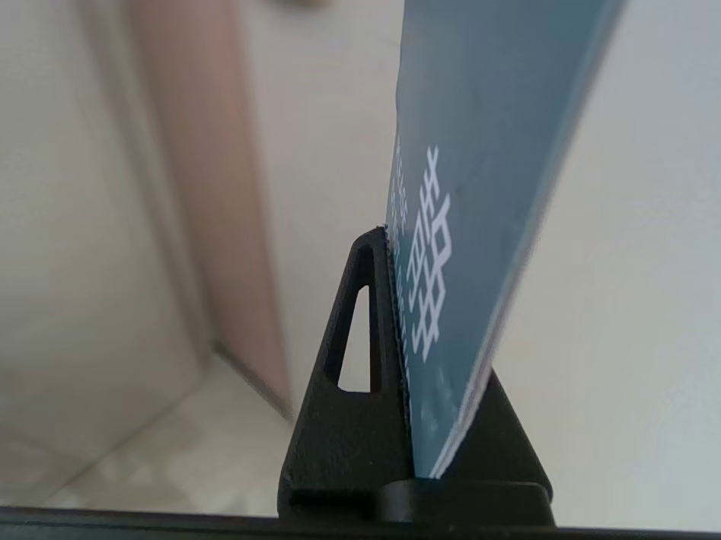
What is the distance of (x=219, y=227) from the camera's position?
32.69 inches

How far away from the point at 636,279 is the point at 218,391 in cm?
99.0

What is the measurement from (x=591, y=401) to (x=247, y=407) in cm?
84.8

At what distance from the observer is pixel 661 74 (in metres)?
0.25

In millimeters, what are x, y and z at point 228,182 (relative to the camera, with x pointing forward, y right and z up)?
(726, -199, 131)

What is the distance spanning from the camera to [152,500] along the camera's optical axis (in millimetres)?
967

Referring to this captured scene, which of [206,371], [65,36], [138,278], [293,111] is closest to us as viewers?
[293,111]

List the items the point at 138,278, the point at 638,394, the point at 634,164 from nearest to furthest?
the point at 634,164, the point at 638,394, the point at 138,278

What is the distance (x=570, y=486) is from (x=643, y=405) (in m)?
0.16

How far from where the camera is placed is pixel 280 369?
0.99m

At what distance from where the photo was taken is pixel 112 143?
730mm

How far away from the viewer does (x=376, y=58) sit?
37.1 cm

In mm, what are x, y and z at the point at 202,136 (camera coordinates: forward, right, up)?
(706, -231, 195)

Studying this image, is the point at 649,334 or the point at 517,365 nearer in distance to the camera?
the point at 649,334

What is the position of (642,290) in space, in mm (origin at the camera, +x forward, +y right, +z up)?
(317, 180, -13)

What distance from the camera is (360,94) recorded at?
401 millimetres

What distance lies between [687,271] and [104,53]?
2.409ft

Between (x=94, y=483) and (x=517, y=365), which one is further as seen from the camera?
(x=94, y=483)

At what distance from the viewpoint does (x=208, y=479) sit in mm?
990

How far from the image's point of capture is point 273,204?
598mm

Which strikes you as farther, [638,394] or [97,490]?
[97,490]

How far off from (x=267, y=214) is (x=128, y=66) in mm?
326

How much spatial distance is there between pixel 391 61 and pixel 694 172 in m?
0.21
